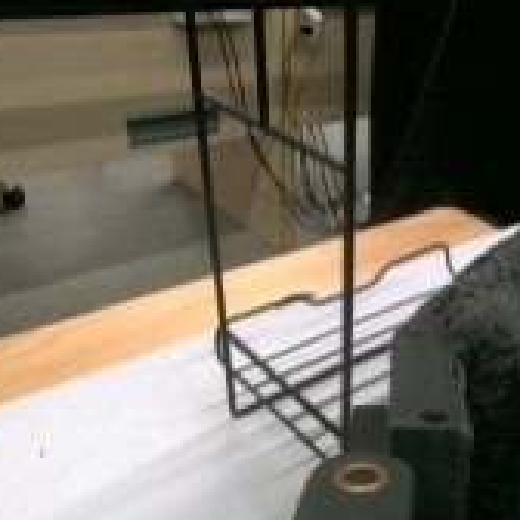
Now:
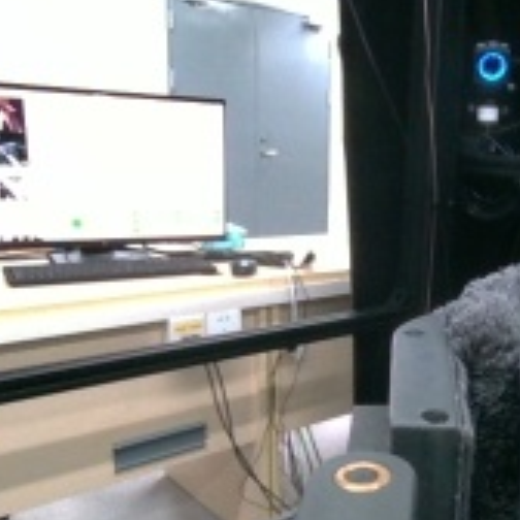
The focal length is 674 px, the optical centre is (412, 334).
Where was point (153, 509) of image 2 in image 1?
[165, 206]
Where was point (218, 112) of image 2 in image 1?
out of view
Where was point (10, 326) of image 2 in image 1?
out of view
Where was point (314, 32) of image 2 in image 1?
out of view
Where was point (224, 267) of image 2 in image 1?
out of view
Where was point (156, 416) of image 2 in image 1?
[168, 90]
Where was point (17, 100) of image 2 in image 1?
out of view
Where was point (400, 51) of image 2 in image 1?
out of view
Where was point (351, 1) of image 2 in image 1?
out of view
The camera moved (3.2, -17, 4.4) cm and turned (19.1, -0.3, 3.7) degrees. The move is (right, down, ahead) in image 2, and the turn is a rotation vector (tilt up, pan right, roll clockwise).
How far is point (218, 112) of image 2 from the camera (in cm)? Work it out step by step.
In image 1: out of view, so can't triangulate
Depth ≈ 170.6 cm
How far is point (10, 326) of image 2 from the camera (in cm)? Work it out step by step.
In image 1: out of view, so can't triangulate
Depth ≈ 118.9 cm
